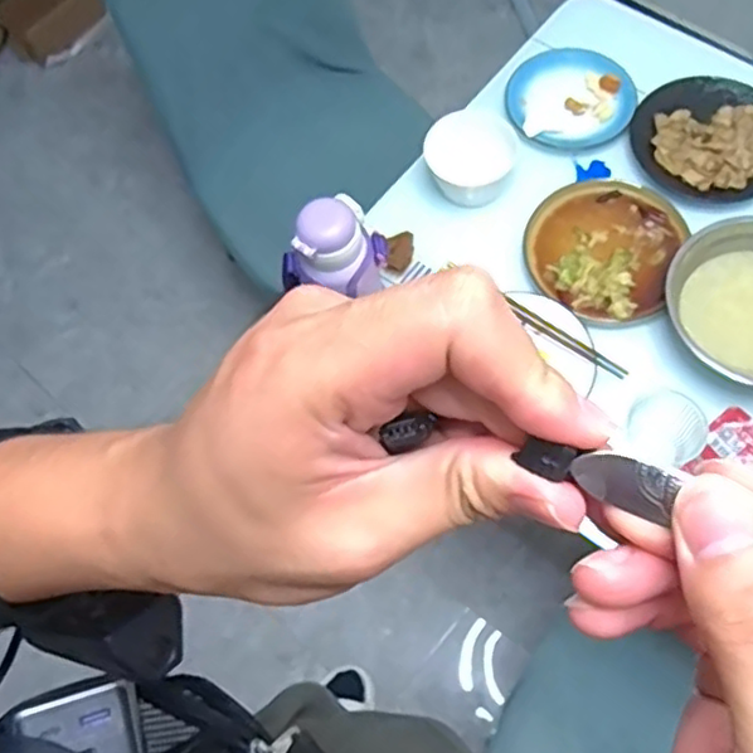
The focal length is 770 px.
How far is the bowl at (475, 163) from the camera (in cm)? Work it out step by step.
Edges: (469, 107), (469, 208)
Actual size ~ 12.7 cm
Size in pixels = 208 - 107 = 101 px
Depth = focal length * actual size / size in pixels = 770 * 12.7 / 101 = 96.8 cm
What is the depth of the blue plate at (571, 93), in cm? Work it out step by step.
Edges: (504, 99), (637, 99)
Actual size ~ 18.2 cm
Size in pixels = 637 - 504 = 133 px
Depth = focal length * actual size / size in pixels = 770 * 18.2 / 133 = 105.4 cm
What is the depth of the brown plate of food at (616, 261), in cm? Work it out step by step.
Edges: (524, 233), (690, 233)
Actual size ~ 20.8 cm
Size in pixels = 690 - 524 = 166 px
Depth = focal length * actual size / size in pixels = 770 * 20.8 / 166 = 96.5 cm
